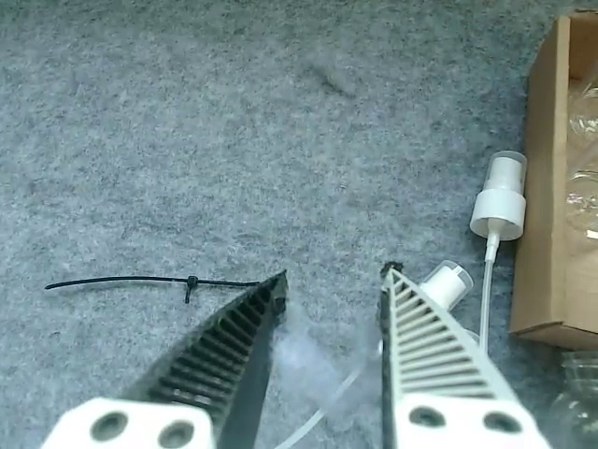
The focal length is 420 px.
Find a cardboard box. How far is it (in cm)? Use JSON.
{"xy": [555, 290], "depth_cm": 15.9}
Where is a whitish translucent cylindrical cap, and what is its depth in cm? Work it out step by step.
Location: (449, 282)
Endpoints: (433, 270), (462, 298)
Apparent size = √((462 - 433)² + (298 - 270)²) = 40 px
Real size ≈ 1.8 cm
Distance from the camera = focal length × real size / apparent size = 420 × 1.8 / 40 = 18.9 cm
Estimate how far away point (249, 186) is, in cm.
23.2
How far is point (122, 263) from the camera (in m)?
0.22
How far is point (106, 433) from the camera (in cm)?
7.5
